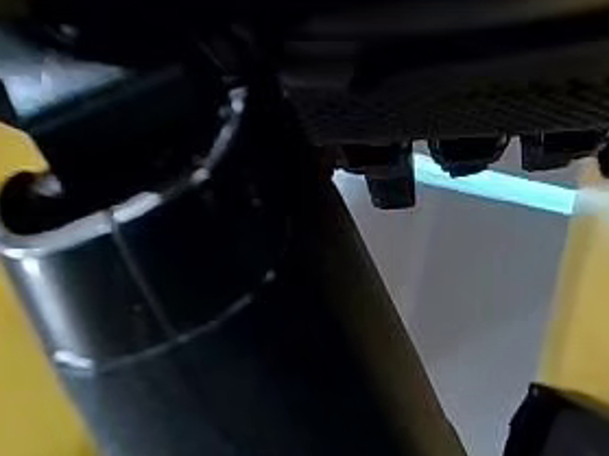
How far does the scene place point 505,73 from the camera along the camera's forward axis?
0.06 m

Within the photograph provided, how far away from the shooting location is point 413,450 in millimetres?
67

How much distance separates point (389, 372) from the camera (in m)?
0.07

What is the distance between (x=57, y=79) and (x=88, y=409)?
0.03 meters

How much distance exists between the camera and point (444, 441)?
0.07m

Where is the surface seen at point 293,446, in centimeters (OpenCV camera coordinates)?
(-0.1, 2.1, 6.2)

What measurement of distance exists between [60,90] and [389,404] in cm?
4.2

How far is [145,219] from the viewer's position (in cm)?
5.6

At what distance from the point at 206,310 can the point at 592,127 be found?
0.05 m

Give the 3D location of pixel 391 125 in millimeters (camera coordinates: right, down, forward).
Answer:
(10, -12, 78)

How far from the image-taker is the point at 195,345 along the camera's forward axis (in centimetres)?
5.8

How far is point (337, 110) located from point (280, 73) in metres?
0.01

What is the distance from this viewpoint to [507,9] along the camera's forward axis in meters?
0.05

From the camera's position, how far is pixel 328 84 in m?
0.07

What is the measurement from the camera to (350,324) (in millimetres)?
64

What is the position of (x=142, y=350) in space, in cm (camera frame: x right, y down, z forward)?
(-1.4, 1.1, 5.9)
